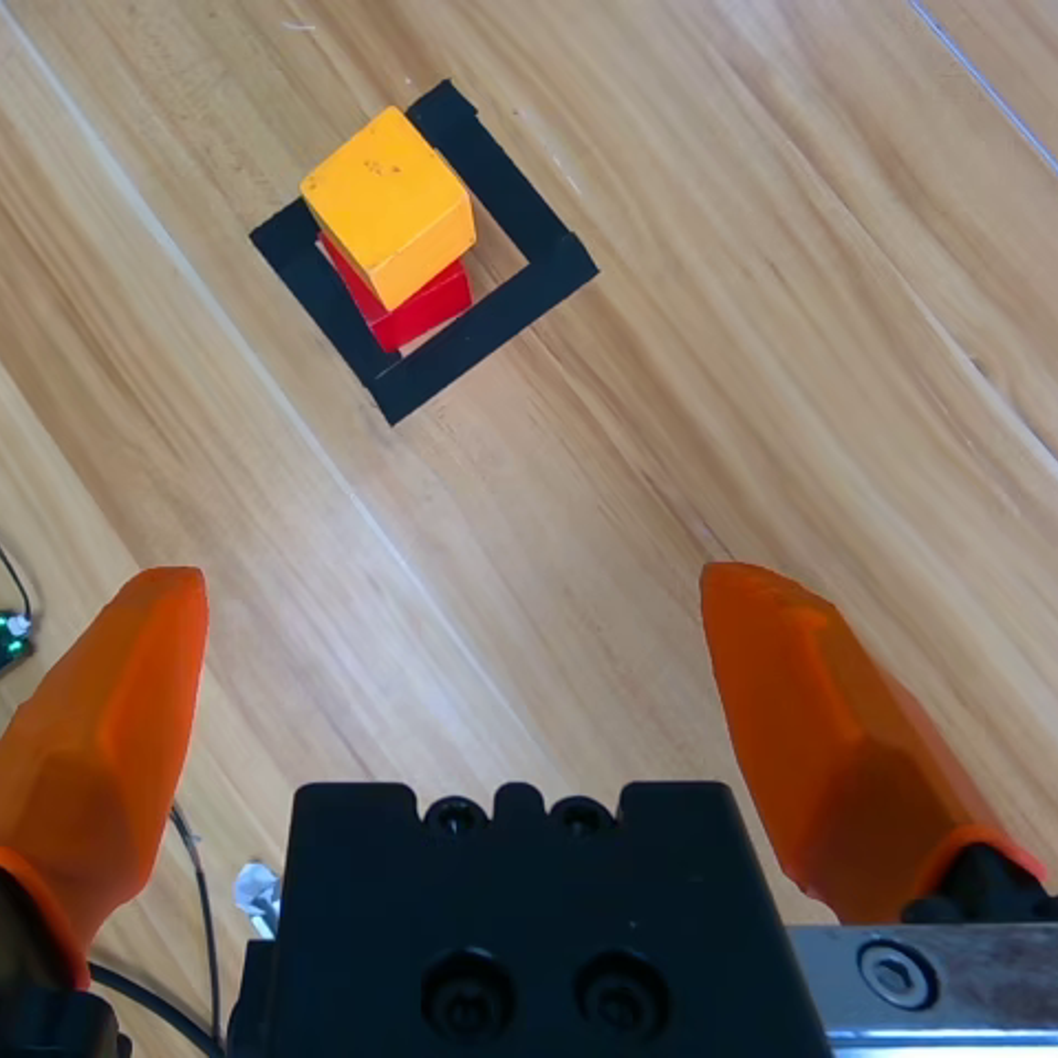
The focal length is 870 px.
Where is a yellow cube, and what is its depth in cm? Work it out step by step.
Pixel: (389, 199)
Opposite edges: (344, 146), (442, 268)
Span in pixels = √((442 - 344)² + (268 - 146)²) = 156 px
Real span ≈ 5.0 cm
Depth = focal length × real span / span in pixels = 870 × 5.0 / 156 = 27.9 cm
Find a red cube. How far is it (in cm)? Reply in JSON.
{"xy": [444, 298], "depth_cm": 32.6}
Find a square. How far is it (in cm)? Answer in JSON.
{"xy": [400, 380], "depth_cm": 34.7}
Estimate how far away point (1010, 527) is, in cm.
31.6
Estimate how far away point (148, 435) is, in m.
0.360
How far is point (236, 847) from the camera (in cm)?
35.0
